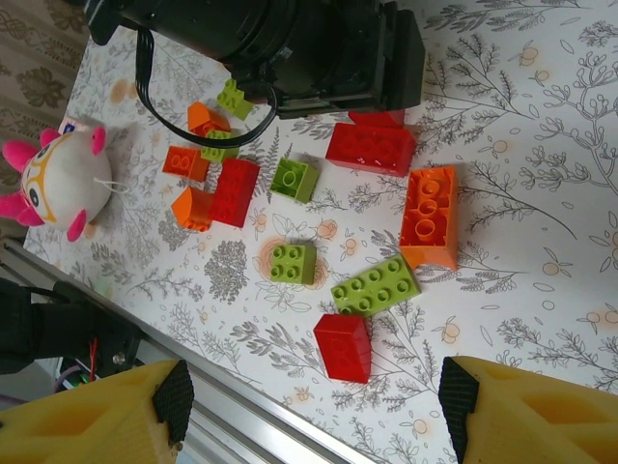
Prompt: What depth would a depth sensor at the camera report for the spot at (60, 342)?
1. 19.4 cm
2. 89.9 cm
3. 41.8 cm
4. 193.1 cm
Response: 3.

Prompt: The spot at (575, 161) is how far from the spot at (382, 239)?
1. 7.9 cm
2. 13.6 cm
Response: 2.

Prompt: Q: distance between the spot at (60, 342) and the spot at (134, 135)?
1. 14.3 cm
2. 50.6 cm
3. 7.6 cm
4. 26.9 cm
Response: 4.

